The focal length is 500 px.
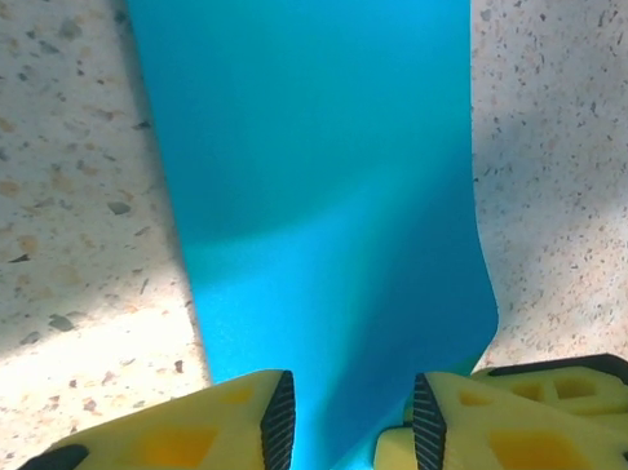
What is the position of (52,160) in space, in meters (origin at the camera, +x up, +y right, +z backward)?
(0.014, -0.050, -0.098)

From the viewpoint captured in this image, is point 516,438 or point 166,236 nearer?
point 516,438

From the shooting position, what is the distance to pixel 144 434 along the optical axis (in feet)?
0.231

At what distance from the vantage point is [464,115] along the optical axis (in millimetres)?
149

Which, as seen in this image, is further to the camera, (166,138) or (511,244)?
(511,244)

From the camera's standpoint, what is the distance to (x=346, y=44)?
0.121m

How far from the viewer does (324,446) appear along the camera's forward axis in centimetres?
15.3

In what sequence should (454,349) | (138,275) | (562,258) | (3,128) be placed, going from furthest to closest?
(562,258) > (454,349) > (138,275) > (3,128)

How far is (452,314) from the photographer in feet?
0.557

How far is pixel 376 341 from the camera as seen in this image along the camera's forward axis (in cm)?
15.0

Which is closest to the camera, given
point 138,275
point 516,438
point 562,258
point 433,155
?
point 516,438

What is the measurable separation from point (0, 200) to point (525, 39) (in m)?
0.150

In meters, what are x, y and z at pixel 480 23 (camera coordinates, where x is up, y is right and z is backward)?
(0.063, 0.049, -0.143)

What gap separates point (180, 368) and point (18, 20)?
0.267 feet

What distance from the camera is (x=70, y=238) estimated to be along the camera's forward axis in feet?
0.340

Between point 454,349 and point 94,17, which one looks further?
point 454,349

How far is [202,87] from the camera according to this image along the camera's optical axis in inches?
4.20

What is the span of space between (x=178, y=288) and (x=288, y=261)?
0.027 meters

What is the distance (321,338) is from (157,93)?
0.076 meters

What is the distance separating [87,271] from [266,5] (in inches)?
2.69

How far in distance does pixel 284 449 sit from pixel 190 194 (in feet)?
0.185

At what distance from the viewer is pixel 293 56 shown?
0.115m

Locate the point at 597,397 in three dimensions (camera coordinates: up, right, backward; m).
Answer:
(-0.041, 0.071, -0.122)
